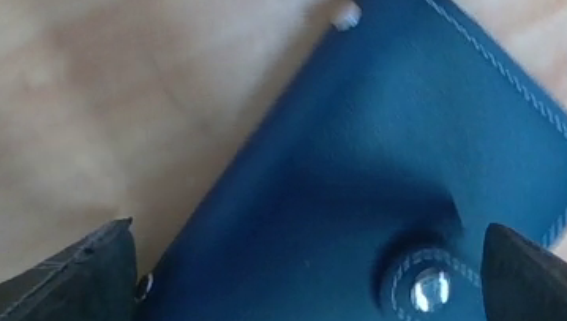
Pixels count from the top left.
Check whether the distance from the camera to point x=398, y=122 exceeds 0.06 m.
yes
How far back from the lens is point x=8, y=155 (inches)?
around 5.6 in
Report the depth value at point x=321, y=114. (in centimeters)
around 14.9 cm
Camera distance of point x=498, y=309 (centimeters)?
around 13.5 cm
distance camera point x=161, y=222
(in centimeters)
around 15.5 cm
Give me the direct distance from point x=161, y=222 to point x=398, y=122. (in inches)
around 2.3 in
